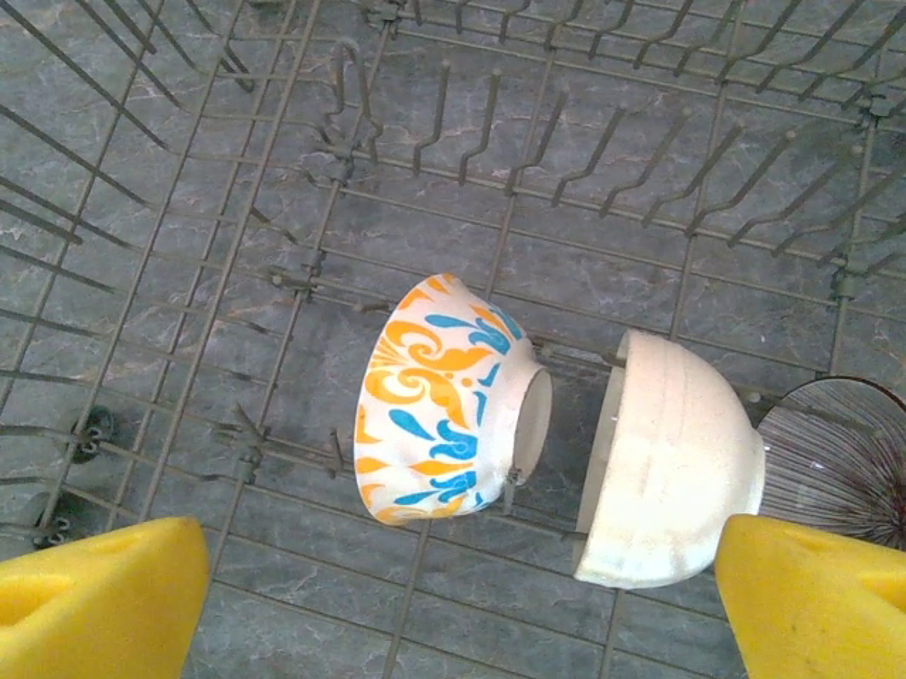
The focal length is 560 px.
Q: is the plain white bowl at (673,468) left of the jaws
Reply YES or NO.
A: NO
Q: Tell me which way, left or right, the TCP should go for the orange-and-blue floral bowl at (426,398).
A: Going by the photo, left.
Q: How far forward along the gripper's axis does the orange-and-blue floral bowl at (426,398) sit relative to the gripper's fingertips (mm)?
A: Approximately 115 mm.
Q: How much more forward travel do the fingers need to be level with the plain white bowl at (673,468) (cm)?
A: Approx. 9.0 cm.
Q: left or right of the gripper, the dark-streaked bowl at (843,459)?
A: Looks like right.
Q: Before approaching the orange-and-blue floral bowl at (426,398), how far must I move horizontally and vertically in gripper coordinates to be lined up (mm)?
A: Move 13 mm to the left and 44 mm down.
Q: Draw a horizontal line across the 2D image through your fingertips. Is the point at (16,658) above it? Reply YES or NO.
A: NO.
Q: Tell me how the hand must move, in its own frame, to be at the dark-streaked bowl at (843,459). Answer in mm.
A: In the end effector's frame, the offset from the fingertips to the dark-streaked bowl at (843,459) is 193 mm to the right, 104 mm down and 152 mm forward.
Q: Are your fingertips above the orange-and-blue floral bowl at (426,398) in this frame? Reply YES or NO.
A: NO.
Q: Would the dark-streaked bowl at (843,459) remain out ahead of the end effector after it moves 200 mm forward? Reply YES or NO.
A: NO
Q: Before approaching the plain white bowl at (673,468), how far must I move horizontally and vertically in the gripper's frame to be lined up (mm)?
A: The alignment correction needed for the plain white bowl at (673,468) in the gripper's frame is 77 mm to the right and 58 mm down.
